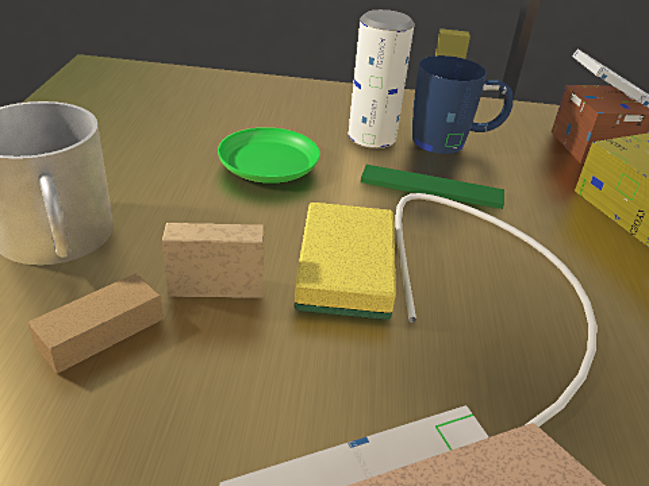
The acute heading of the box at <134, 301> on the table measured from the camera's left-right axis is 44 deg.
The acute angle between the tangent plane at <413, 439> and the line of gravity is 90 deg.
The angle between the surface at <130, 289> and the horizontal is 0 deg.
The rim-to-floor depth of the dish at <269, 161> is 0.012 m.
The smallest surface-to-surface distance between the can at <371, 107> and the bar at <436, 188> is 0.039 m.
